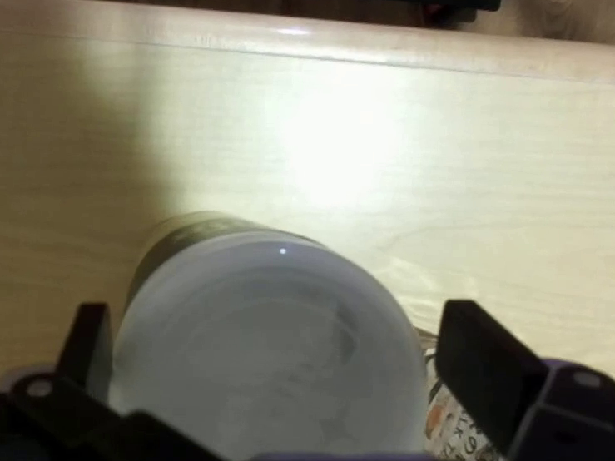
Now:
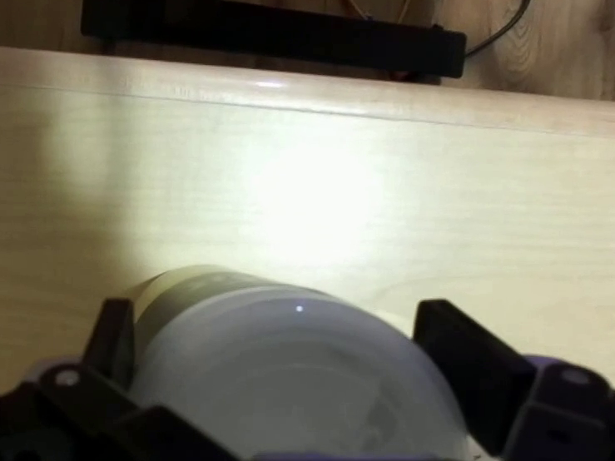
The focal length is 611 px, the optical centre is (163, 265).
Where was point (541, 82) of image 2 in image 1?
[584, 14]
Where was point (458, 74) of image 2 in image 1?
[495, 7]
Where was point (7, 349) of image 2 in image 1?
[36, 290]
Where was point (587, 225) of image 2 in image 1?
[604, 175]
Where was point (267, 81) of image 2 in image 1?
[289, 28]
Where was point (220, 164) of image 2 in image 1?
[239, 113]
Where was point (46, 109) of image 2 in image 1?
[70, 58]
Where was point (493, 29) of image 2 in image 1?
out of view
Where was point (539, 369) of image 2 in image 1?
on the gripper
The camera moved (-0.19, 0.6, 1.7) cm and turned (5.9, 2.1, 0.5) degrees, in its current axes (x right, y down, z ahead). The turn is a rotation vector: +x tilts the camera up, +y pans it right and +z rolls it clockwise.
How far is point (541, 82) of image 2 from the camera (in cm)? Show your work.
In image 1: (584, 14)
Lens distortion: small
Without the rotation = (584, 14) rotated by (-5.9, -2.1, -0.5) degrees = (536, 86)
Shift in x = 536 - 541 = -5 px, too small to triangulate
Depth by eye ≈ 118.4 cm
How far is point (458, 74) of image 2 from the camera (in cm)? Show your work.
In image 1: (495, 7)
Lens distortion: small
Without the rotation = (495, 7) rotated by (-5.9, -2.1, -0.5) degrees = (453, 80)
Shift in y = 80 - 74 = 6 px, too small to triangulate
Depth by eye ≈ 111.5 cm
